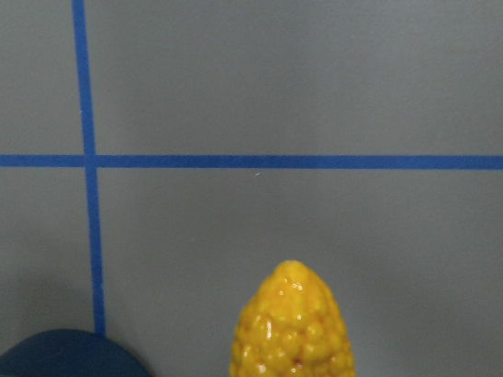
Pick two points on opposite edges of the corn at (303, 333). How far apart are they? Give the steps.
True span ≈ 4.1 cm
Opposite edges: (234, 333), (347, 333)
Span in the image = 347 - 234 = 113 px
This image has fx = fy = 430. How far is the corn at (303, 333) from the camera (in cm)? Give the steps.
Depth = focal length × true span / span in the image = 430 × 4.1 / 113 = 15.6 cm
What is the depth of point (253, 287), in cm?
31.7
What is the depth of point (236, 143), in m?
0.309
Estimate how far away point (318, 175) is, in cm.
30.3
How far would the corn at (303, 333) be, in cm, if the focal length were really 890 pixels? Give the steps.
Depth = focal length × true span / span in the image = 890 × 4.1 / 113 = 32.3 cm
